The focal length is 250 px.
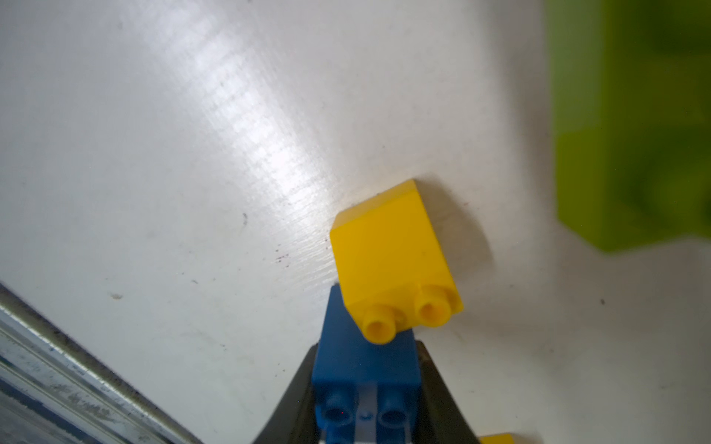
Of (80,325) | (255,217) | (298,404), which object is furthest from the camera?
(80,325)

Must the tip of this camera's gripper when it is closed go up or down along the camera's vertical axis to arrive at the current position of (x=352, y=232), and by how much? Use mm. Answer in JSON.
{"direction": "up", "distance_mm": 47}

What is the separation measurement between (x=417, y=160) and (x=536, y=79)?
0.134 ft

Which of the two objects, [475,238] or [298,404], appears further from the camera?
[475,238]

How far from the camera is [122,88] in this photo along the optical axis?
0.081 metres

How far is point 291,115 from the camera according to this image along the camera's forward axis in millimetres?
82

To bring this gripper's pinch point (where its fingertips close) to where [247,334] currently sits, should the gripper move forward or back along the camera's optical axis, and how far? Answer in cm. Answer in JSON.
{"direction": "forward", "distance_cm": 3.0}

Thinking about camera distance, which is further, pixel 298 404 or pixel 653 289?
pixel 653 289

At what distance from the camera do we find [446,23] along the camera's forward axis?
0.071m

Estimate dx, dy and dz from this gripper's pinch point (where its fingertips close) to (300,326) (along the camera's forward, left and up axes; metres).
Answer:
(0.027, 0.029, 0.001)

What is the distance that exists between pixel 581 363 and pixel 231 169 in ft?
0.613

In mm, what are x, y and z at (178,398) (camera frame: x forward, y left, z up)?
(150, 109, -101)

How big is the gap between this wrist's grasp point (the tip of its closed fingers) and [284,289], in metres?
0.044

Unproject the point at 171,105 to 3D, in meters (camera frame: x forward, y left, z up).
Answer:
(0.082, 0.062, 0.035)

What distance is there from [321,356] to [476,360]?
3.64 inches

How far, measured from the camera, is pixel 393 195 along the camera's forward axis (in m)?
0.082

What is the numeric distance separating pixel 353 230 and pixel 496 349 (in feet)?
0.336

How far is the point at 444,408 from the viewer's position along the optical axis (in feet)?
0.220

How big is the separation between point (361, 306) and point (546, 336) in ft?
0.349

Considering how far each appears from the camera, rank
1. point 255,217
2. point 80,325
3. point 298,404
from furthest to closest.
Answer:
point 80,325 > point 255,217 > point 298,404

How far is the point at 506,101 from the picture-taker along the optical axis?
0.257 ft

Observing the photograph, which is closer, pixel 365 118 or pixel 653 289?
pixel 365 118

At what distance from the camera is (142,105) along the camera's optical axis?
0.083 metres

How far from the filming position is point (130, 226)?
10.2 centimetres

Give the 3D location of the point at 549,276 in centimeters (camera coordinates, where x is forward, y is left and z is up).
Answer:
(10.7, -8.1, -2.3)

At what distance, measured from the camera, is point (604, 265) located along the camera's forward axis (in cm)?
10.3

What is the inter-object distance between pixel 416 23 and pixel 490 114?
0.112ft
